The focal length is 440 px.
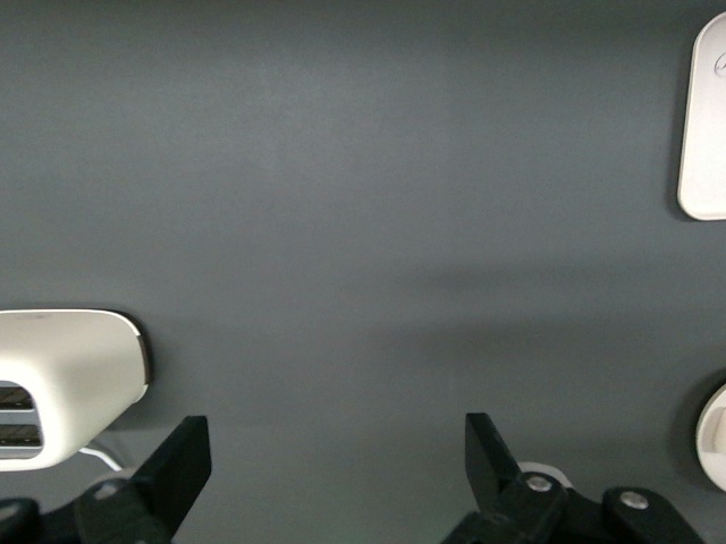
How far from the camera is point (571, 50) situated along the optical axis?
0.483 meters

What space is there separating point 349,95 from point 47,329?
0.439m

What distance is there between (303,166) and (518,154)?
0.254m

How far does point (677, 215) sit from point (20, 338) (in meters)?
0.756

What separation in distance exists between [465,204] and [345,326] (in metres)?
0.215

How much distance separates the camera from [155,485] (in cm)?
11.5

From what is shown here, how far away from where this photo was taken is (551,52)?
0.484 meters

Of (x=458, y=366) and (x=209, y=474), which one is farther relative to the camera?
(x=458, y=366)

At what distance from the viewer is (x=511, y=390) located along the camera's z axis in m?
0.581

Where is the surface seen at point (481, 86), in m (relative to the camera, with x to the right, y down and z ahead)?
(0.130, -0.216, 0.496)

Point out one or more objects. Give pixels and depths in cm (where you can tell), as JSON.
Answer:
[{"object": "white toaster", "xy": [67, 379], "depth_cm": 44.2}, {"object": "plate", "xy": [715, 436]}, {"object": "tray", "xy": [706, 137], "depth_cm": 49.5}]

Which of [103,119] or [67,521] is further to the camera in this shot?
[103,119]

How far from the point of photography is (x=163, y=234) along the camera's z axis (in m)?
0.551

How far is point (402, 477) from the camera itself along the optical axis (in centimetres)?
62.0

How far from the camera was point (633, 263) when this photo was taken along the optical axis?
53.5 centimetres

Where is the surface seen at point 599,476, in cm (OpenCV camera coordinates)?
(32.4, 27.8, 60.6)

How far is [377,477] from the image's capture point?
24.46 inches

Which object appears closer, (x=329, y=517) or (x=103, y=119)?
(x=103, y=119)
